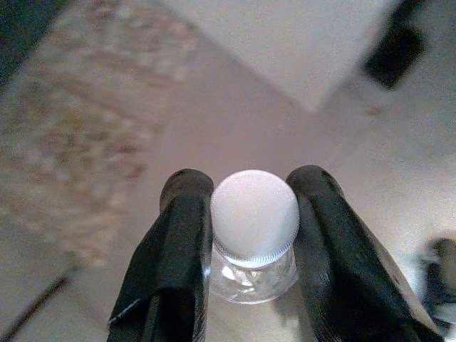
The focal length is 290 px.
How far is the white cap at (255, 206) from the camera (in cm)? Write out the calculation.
Actual size ~ 2.8 cm
Endpoints: (255, 170), (255, 267)
Size in pixels = 267 - 170 = 97 px
Depth = focal length * actual size / size in pixels = 290 * 2.8 / 97 = 8.4 cm
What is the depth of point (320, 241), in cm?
6.6
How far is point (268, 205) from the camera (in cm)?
8.3
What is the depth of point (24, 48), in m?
0.789
